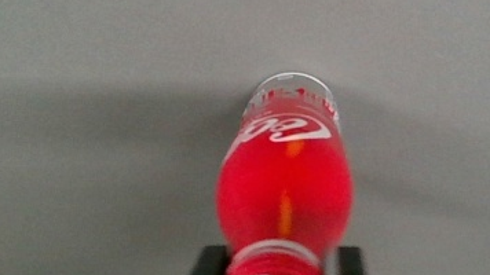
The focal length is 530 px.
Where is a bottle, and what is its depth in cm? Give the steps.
Pixel: (282, 190)
Endpoints: (217, 211), (342, 236)
Apparent size = sqrt((342 - 217)**2 + (236 - 211)**2) = 127 px
Actual size ~ 4.2 cm
Depth = focal length * actual size / apparent size = 530 * 4.2 / 127 = 17.5 cm
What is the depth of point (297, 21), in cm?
29.2
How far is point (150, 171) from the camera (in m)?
0.315
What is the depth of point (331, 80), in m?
0.300
